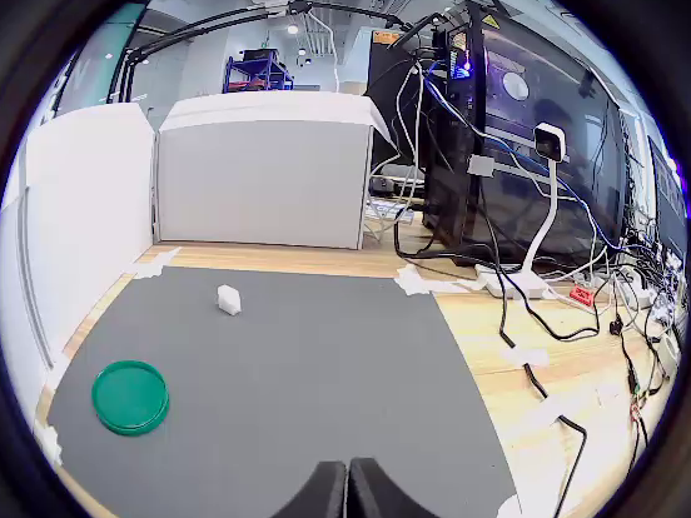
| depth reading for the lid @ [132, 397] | 204 mm. |
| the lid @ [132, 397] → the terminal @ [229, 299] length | 162 mm. |
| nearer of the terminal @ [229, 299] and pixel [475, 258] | The terminal @ [229, 299]. |
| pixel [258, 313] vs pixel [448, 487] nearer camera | Pixel [448, 487]. |
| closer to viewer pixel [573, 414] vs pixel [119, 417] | Pixel [119, 417]. |
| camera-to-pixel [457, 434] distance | 211 mm. |
